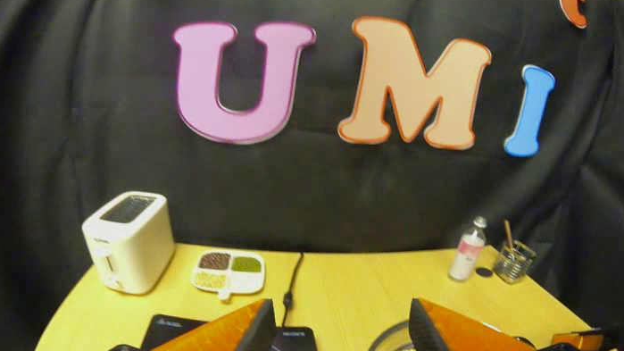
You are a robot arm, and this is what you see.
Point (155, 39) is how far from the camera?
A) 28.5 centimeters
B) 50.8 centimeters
B
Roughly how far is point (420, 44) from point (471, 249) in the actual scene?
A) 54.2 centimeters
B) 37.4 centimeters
A
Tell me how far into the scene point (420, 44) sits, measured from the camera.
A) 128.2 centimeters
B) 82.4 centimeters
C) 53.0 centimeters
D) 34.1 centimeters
C
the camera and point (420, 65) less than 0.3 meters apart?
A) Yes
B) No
B
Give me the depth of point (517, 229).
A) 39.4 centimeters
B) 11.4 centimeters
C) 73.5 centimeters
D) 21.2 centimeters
C
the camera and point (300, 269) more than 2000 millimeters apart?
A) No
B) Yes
A
